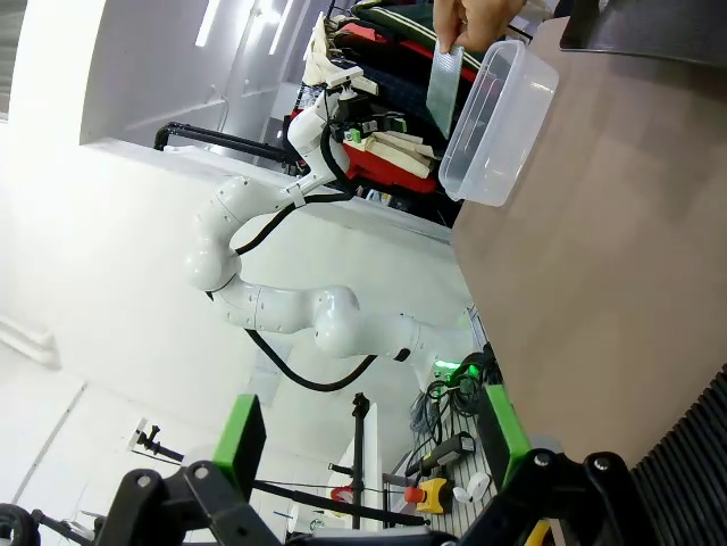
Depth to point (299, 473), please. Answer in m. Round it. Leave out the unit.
2.5
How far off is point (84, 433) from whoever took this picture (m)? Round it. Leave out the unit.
2.2
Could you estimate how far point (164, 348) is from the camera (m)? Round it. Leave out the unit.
2.4
